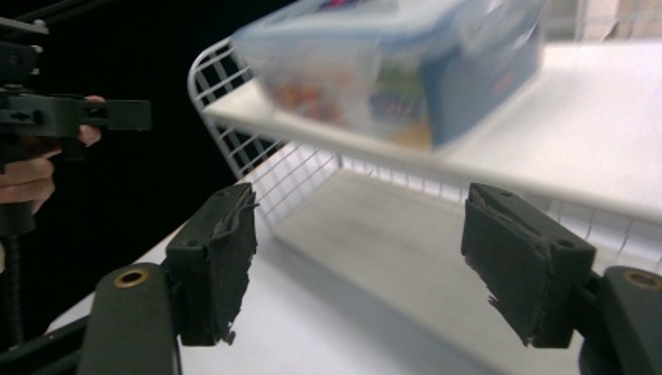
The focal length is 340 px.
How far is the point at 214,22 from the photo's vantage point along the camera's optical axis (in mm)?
978

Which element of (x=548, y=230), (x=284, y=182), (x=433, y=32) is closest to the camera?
(x=548, y=230)

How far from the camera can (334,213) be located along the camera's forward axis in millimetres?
466

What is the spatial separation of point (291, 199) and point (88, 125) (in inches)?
11.80

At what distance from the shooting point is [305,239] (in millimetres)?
443

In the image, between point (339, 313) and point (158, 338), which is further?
point (339, 313)

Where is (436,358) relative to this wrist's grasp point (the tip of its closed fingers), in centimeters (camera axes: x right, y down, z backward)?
(8.2, 14.0, -17.6)

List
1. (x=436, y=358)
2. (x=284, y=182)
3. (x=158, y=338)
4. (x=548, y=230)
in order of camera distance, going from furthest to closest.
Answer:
(x=284, y=182) > (x=436, y=358) > (x=548, y=230) > (x=158, y=338)

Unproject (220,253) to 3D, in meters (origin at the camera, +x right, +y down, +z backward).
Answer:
(-0.024, 0.015, -0.074)

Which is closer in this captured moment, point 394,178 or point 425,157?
point 425,157

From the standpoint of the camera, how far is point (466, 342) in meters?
0.286

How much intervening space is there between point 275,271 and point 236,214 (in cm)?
36.3

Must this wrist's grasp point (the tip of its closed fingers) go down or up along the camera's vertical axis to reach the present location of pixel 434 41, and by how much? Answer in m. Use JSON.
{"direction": "up", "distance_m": 0.079}

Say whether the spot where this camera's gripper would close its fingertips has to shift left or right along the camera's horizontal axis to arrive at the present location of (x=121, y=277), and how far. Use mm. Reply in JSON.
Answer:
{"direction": "left", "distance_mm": 50}

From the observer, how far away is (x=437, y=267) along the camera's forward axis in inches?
13.64

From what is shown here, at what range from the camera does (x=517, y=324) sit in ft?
0.253

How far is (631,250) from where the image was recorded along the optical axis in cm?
31.3

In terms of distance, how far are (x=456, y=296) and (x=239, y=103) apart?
0.948ft

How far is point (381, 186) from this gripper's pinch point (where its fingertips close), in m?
0.371

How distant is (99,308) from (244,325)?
1.168ft

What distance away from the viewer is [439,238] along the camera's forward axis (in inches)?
14.79

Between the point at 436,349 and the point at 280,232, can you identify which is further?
the point at 280,232

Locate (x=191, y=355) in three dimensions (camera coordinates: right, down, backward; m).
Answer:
(-0.154, 0.186, -0.374)

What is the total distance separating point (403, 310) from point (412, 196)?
0.524ft

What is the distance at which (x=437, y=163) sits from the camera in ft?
0.675

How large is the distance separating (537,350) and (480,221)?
23.8cm

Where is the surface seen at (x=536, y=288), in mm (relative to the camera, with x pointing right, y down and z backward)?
(43, 21, -70)
